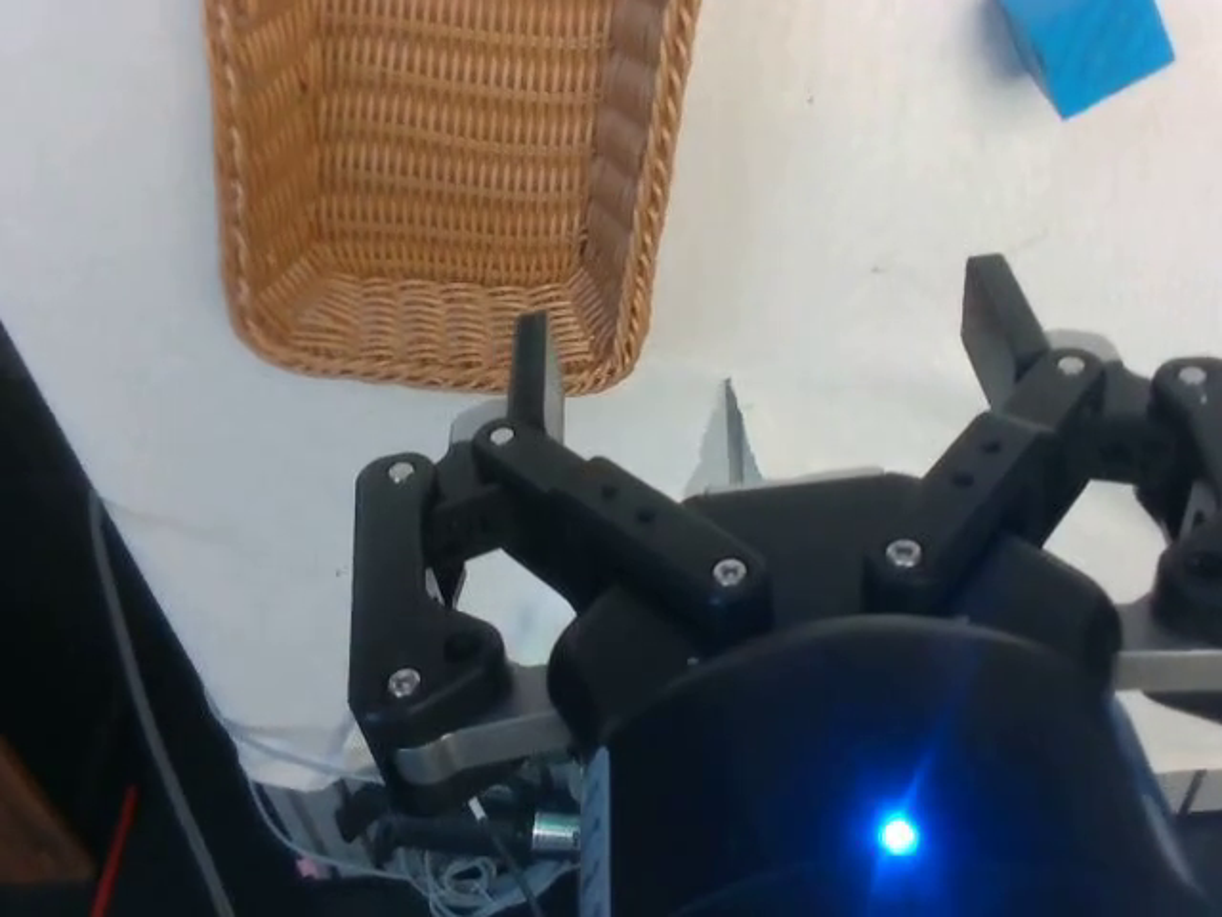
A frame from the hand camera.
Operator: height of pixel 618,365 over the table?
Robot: 6.7 centimeters.
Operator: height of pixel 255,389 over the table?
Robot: 0.0 centimeters.
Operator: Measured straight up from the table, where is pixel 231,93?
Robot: 6.4 centimeters.
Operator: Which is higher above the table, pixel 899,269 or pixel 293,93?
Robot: Pixel 293,93.
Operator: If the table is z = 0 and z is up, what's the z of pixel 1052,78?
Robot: 5.0 centimeters.
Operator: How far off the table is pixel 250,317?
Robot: 6.2 centimeters.
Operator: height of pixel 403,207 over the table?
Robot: 1.6 centimeters.
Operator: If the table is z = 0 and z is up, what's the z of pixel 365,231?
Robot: 1.6 centimeters.
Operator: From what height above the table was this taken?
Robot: 51.2 centimeters.
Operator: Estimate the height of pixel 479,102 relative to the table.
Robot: 1.7 centimeters.
